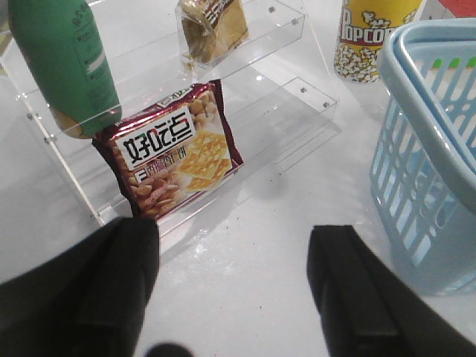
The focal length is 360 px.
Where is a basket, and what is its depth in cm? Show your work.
Location: (415, 50)
Endpoints: (423, 21), (423, 289)
Size in pixels = 289 - 21 = 268 px
Real size ≈ 25.5 cm
Depth = focal length × real size / size in pixels = 360 × 25.5 / 268 = 34.3 cm
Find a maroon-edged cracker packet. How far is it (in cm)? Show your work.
Location: (171, 152)
Endpoints: (117, 181), (227, 122)
Size in pixels = √((227 - 117)² + (181 - 122)²) = 125 px
Real size ≈ 13.6 cm
Depth = focal length × real size / size in pixels = 360 × 13.6 / 125 = 39.2 cm
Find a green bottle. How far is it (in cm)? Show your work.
Location: (55, 33)
Endpoints: (32, 74), (103, 51)
Size in pixels = √((103 - 32)² + (74 - 51)²) = 75 px
Real size ≈ 6.3 cm
Depth = focal length × real size / size in pixels = 360 × 6.3 / 75 = 30.2 cm
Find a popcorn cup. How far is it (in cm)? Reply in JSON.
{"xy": [369, 21], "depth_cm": 50.5}
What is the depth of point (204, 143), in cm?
39.7
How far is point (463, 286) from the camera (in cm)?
34.9
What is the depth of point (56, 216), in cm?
42.7
